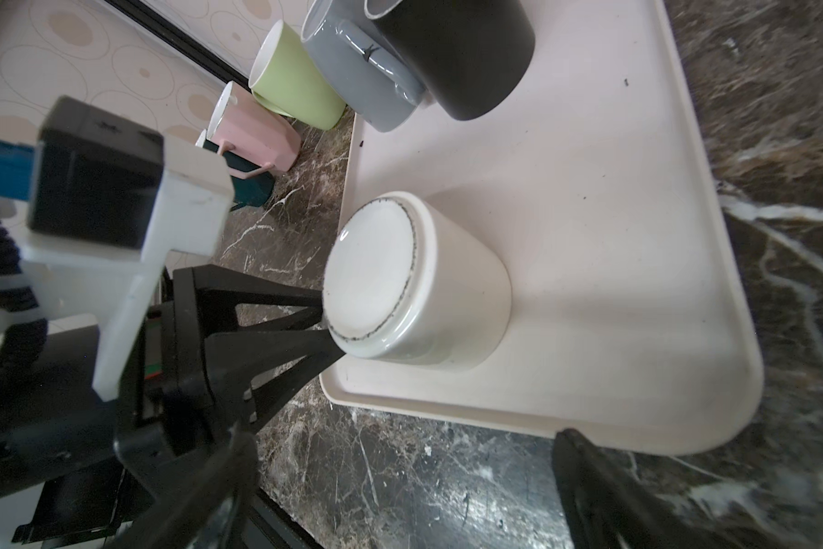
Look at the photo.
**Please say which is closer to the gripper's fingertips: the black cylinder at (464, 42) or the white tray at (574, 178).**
the white tray

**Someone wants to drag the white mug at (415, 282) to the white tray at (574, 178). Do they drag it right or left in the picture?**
right

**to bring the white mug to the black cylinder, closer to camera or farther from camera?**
farther

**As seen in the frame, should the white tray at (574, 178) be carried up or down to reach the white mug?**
down

